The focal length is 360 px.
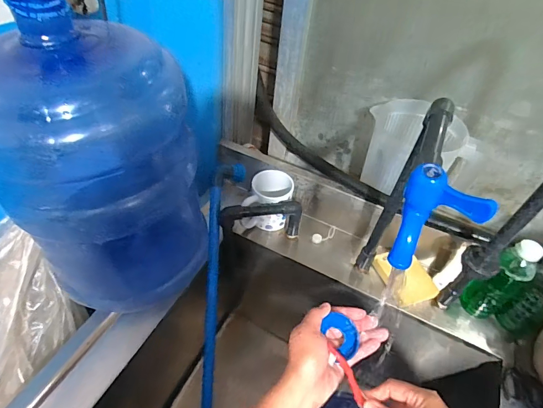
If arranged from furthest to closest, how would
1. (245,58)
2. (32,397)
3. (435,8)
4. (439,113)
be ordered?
(245,58)
(435,8)
(32,397)
(439,113)

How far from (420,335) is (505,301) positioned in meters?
0.170

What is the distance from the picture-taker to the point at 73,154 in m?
0.367

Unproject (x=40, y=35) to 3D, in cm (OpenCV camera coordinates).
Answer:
(-24.2, -17.6, 37.8)

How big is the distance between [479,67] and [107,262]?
63.7cm

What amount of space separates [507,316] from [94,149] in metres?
0.698

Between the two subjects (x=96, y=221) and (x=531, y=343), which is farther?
(x=531, y=343)

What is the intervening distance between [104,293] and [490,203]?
1.681ft

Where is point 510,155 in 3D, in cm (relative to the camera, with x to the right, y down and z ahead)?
(41.9, -8.5, 64.8)

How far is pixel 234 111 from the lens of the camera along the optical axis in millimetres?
801

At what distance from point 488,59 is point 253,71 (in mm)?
445

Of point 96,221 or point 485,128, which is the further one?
point 485,128

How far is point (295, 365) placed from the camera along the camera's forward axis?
404 mm

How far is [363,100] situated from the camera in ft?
2.307

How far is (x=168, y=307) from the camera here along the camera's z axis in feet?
1.985

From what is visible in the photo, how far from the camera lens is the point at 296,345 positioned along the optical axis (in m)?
0.417

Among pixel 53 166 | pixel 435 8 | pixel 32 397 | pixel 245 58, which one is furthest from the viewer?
pixel 245 58

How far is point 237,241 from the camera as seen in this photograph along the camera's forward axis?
0.777 m

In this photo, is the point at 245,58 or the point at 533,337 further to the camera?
the point at 245,58

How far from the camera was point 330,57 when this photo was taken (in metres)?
0.699

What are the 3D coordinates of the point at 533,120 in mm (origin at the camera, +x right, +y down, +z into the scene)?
(416, -133, 586)

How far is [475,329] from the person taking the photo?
0.656 m

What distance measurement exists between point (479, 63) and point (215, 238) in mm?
533
